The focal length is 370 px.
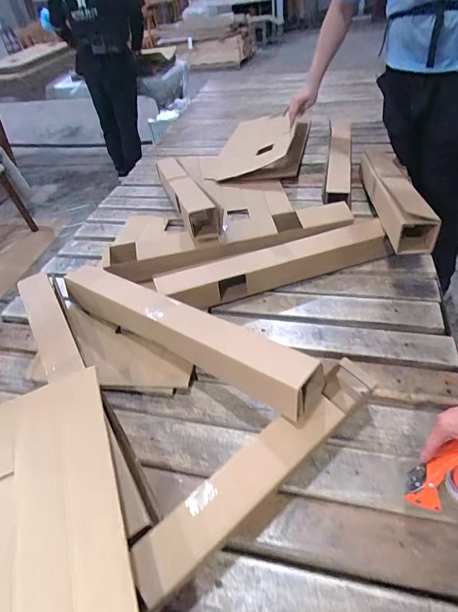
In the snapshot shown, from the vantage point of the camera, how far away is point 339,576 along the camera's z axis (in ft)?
1.791

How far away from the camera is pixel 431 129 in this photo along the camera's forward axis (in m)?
1.156

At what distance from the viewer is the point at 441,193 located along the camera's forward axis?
128.8 cm

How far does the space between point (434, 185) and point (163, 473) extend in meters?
1.233

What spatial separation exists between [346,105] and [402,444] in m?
1.670

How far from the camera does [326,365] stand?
0.793 meters

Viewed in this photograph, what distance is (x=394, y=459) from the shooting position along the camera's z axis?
0.648 meters

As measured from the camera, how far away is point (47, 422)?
625 mm

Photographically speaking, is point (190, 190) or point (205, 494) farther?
point (190, 190)

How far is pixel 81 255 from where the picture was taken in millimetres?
1224

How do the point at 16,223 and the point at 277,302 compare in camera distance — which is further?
the point at 16,223

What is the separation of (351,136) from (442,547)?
1.438m

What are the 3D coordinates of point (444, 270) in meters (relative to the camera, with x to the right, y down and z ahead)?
(0.845, -0.137, 1.459)

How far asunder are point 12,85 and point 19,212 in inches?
29.56

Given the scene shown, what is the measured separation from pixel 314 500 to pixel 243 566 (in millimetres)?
152

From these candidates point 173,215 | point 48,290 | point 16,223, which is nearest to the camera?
point 48,290

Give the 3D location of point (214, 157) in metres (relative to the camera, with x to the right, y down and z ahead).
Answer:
(-0.065, -0.659, 1.658)

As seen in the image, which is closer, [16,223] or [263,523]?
[263,523]

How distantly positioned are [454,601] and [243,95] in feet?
7.302

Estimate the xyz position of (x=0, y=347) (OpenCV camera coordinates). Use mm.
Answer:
(-578, 105, 941)

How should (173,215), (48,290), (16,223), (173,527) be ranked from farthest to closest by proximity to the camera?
(16,223) → (173,215) → (48,290) → (173,527)

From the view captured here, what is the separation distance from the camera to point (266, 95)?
203.5 cm

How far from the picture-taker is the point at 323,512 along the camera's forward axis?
60.6cm
